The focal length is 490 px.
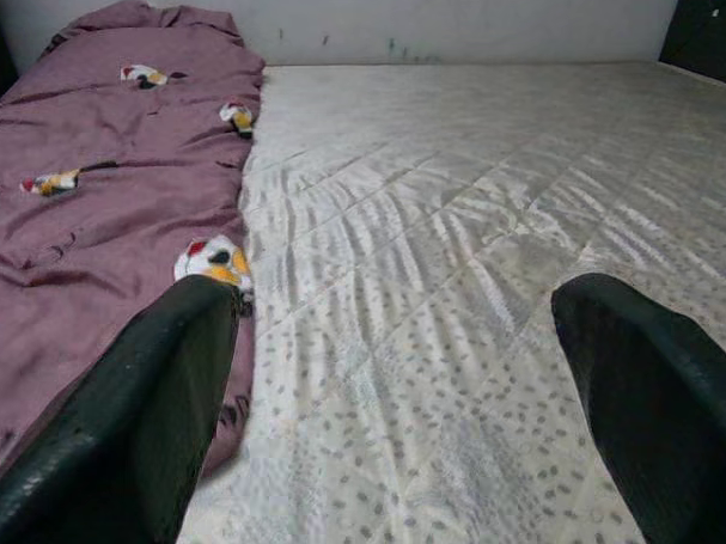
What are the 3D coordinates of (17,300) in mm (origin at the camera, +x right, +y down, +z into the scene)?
(-316, 26, 447)

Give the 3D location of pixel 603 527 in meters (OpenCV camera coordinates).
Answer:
(0.153, 0.163, 0.312)

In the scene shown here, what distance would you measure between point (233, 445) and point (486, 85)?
1.102 m

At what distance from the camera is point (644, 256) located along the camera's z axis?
567 mm

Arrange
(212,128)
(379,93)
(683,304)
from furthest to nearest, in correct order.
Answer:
(379,93) → (212,128) → (683,304)

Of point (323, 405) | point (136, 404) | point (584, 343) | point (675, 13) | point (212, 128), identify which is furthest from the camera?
point (675, 13)

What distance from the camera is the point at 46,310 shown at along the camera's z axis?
1.430 feet

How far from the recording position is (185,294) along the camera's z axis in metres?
0.083

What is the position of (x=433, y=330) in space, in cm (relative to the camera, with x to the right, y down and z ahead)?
(6.6, 5.5, 45.8)

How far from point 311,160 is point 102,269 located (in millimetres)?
387

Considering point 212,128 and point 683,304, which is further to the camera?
point 212,128

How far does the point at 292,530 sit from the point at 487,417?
16.5cm

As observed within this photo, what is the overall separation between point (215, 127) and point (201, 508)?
2.099 ft

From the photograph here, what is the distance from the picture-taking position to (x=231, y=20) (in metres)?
1.196

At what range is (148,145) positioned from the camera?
74.5 centimetres

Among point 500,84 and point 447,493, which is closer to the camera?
point 447,493

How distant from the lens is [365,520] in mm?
313

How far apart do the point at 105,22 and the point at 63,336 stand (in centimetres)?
101.8

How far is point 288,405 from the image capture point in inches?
15.14

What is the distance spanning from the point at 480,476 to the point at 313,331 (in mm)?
191

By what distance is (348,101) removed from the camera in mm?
1044

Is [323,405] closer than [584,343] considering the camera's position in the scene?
No

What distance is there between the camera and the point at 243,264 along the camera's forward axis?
51.2 centimetres
